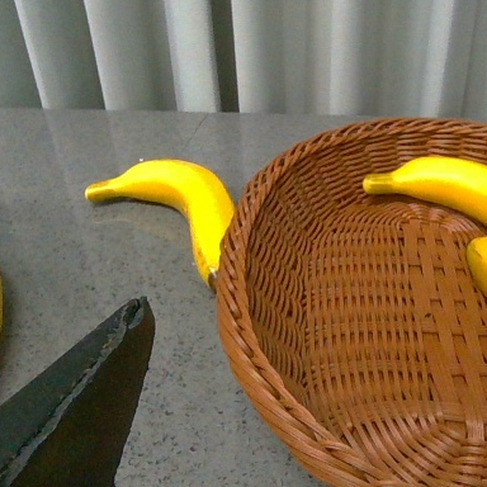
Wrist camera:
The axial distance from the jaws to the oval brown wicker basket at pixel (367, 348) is 13 cm.
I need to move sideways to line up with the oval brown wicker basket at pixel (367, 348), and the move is 3 cm to the right.
